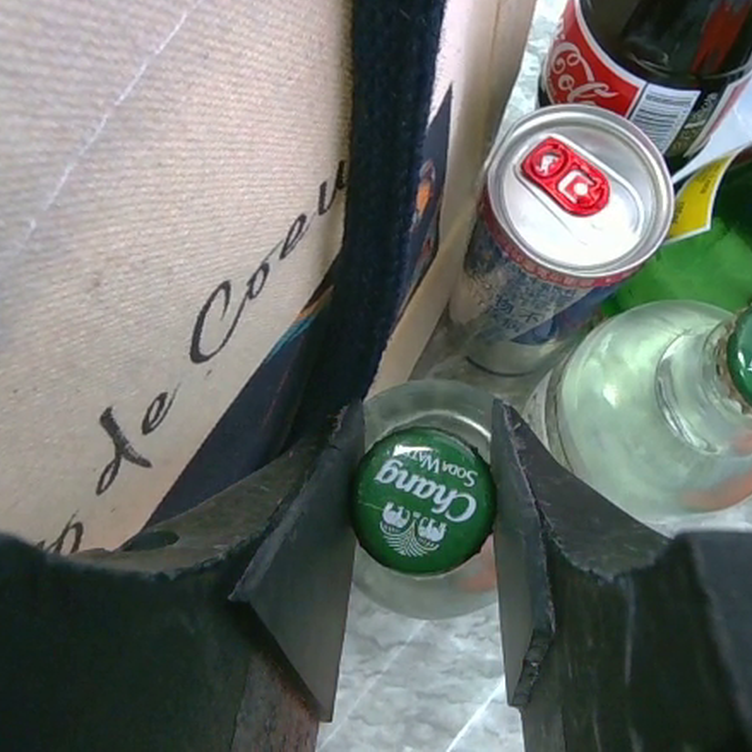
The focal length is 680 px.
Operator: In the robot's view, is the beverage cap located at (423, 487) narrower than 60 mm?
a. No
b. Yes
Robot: b. Yes
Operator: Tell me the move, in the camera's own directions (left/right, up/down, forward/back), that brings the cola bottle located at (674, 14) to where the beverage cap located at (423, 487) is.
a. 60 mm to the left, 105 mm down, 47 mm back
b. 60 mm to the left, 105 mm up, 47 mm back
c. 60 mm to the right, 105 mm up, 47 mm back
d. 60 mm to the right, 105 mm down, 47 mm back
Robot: a. 60 mm to the left, 105 mm down, 47 mm back
